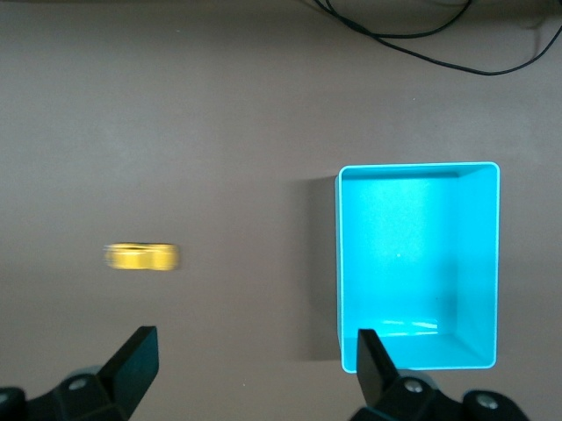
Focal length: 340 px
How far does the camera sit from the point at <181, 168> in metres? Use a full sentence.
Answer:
The point at <181, 168> appears at a camera distance of 0.606 metres.
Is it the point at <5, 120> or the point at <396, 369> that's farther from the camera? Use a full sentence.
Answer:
Between the point at <5, 120> and the point at <396, 369>, the greater distance from the camera belongs to the point at <5, 120>.
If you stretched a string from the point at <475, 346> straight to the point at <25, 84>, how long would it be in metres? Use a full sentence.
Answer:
Measured point to point, the point at <475, 346> and the point at <25, 84> are 0.903 metres apart.
